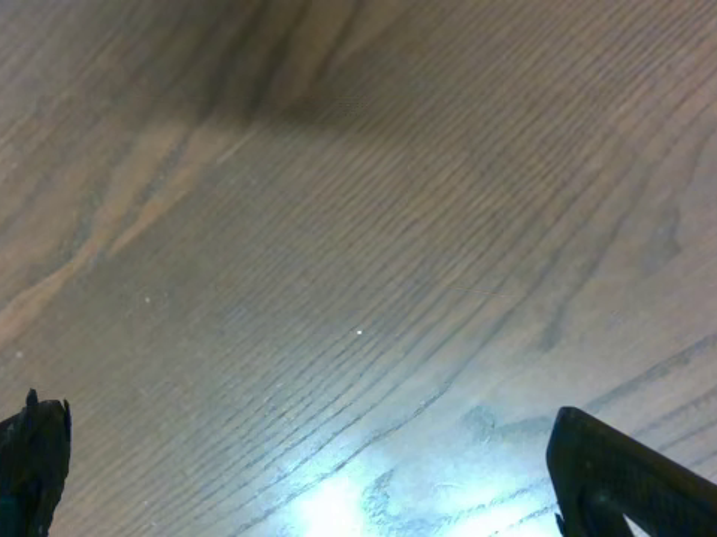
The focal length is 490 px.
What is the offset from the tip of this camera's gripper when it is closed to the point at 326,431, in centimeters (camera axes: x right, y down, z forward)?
(-0.7, 5.1, 16.0)

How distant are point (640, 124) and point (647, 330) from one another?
102 millimetres

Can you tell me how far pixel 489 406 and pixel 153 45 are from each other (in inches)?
10.07

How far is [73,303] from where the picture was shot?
24.8 cm

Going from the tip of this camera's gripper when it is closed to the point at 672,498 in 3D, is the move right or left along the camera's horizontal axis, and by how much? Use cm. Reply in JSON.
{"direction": "right", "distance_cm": 5.2}

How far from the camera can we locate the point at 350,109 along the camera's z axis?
246 millimetres

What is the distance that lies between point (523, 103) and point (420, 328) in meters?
0.12

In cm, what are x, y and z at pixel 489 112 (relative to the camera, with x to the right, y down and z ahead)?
(6.4, -7.8, 24.8)

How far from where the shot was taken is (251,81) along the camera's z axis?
24.4 centimetres

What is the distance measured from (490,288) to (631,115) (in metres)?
0.11

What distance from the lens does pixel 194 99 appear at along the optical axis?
0.24 m

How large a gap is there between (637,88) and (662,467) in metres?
0.23

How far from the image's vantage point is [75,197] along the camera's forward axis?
0.804 ft

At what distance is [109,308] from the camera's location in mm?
248

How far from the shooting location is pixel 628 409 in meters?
0.26

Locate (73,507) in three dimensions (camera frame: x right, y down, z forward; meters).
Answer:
(-0.158, 0.134, 0.253)

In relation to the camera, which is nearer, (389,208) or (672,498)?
(672,498)

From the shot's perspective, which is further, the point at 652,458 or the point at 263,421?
the point at 263,421

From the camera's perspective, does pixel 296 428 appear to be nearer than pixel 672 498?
No

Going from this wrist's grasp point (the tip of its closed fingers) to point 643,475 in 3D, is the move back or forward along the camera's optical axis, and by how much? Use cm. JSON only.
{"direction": "back", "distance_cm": 2.0}

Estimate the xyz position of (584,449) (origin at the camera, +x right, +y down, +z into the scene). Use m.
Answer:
(0.039, 0.032, 0.088)

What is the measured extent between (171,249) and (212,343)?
5.5cm

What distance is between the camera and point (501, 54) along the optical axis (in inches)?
9.71

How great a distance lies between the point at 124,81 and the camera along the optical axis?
9.55 inches

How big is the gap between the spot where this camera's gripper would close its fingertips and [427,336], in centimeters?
16.5
